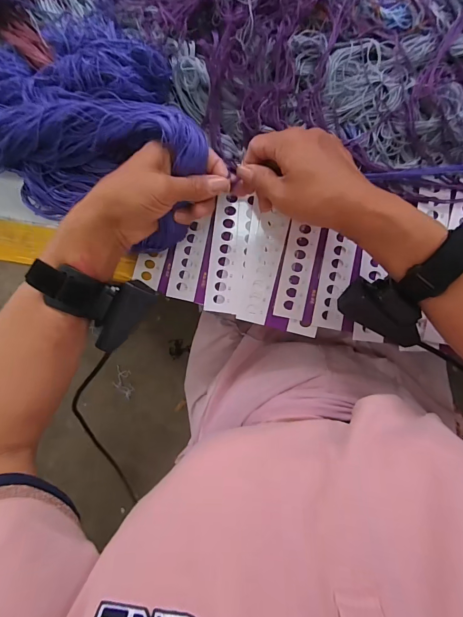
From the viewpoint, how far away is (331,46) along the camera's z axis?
1.007ft

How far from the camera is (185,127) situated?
0.900 ft

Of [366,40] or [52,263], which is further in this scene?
[366,40]

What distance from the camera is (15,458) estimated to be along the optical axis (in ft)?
0.869

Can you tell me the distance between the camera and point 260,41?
30.1cm

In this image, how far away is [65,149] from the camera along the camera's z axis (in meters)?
0.332

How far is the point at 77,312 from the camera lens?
11.39 inches

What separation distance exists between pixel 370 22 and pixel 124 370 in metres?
1.053

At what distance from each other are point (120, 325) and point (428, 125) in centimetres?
33.8

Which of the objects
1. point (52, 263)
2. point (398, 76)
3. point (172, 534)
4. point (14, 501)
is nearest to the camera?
point (172, 534)

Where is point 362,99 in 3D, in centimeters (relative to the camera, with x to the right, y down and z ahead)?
(12.3, -19.8, 31.3)

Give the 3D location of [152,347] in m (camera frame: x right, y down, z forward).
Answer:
(-0.258, 0.122, 1.086)

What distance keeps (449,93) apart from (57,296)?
1.256 feet

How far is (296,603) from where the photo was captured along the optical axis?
150 millimetres

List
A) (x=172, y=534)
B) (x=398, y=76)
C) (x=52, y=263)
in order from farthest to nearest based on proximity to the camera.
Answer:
(x=398, y=76)
(x=52, y=263)
(x=172, y=534)

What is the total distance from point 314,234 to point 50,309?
25.6 cm

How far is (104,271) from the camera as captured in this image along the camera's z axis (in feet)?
0.992

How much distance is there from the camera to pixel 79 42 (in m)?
0.317

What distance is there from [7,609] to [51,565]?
25mm

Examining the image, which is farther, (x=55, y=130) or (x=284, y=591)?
(x=55, y=130)

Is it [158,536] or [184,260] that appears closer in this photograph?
[158,536]

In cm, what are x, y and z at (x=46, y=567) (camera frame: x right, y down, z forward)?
(-10.3, 14.3, 18.9)

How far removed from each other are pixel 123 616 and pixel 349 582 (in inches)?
4.00
